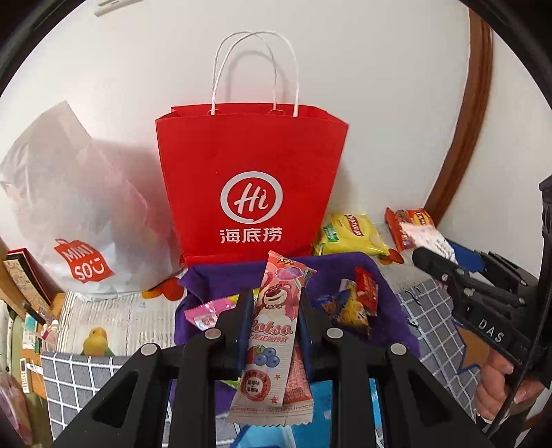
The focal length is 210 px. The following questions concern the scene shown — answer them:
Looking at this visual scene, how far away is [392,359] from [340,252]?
345mm

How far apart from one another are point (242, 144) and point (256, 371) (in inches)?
8.69

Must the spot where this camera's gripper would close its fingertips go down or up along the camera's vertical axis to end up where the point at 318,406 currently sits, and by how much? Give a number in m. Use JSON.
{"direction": "down", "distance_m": 0.143}

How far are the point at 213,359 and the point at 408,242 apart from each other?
53.5cm

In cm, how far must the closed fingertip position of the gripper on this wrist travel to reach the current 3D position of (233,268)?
22.5

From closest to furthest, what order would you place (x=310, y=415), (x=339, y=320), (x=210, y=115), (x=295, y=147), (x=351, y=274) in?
(x=310, y=415), (x=210, y=115), (x=295, y=147), (x=339, y=320), (x=351, y=274)

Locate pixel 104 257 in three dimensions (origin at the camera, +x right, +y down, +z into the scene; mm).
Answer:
(-232, 24, 224)

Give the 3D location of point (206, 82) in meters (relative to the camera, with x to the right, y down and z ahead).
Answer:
(-0.096, -0.229, 0.236)

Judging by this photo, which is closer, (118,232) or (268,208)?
(118,232)

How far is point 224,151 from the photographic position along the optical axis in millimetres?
224

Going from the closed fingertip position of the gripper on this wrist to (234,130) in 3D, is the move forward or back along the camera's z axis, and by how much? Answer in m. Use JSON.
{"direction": "forward", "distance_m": 0.079}

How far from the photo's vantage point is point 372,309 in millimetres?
303

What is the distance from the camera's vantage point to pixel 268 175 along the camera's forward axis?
0.258 metres

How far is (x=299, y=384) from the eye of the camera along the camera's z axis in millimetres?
77

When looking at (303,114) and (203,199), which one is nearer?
(203,199)

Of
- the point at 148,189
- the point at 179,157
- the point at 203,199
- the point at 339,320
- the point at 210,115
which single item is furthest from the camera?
the point at 148,189

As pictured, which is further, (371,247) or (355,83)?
(371,247)

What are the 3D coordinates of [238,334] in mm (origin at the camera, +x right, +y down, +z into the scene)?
(-13, 38, 77)

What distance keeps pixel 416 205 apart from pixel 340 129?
480mm

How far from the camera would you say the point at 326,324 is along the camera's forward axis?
0.280 ft

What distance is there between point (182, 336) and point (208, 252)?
0.464ft

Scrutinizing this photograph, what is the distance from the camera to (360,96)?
0.974ft

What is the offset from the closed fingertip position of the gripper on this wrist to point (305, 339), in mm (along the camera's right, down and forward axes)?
(14, 7, -50)

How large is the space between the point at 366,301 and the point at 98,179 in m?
0.412

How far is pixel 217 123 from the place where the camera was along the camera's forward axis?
19.8cm

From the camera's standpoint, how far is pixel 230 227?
306 mm

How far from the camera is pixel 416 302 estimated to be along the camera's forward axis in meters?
0.341
